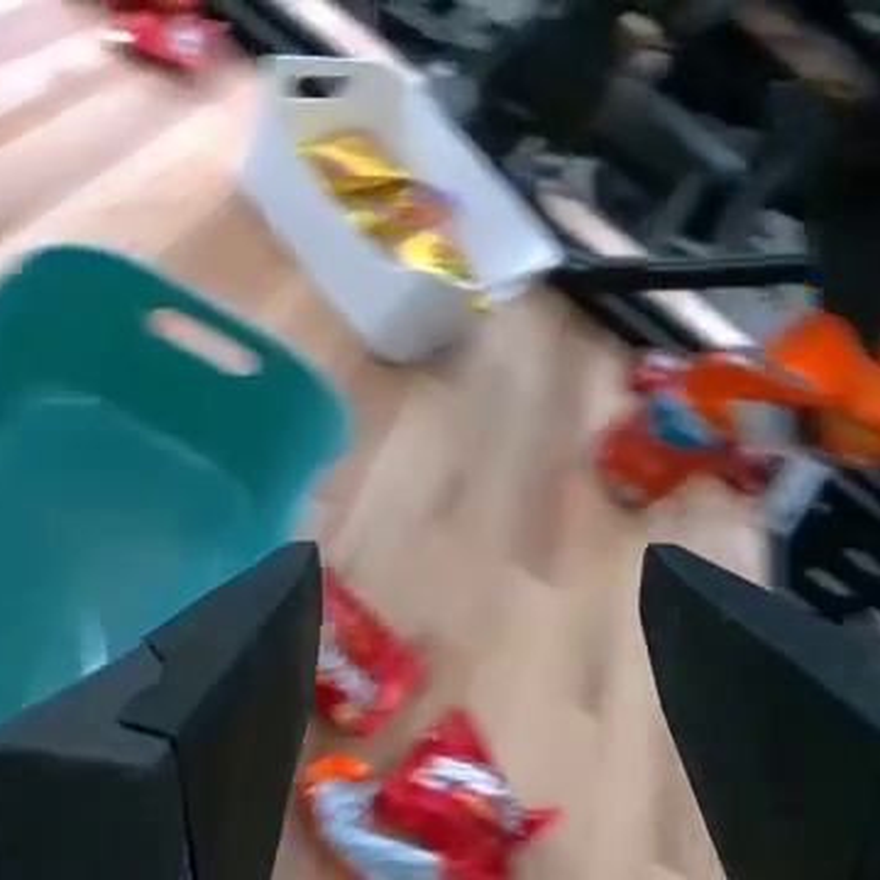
The sideways correction needed to align the end effector with the small teal bin located at (74,473) is 160 millimeters to the left.
Pointing the fingers straight at the red packet located at (367,661) calls for a shift of 34 millimeters to the left and 161 millimeters down.
To line the gripper up with the white bin located at (404,309), it needs to move 20 millimeters to the left.
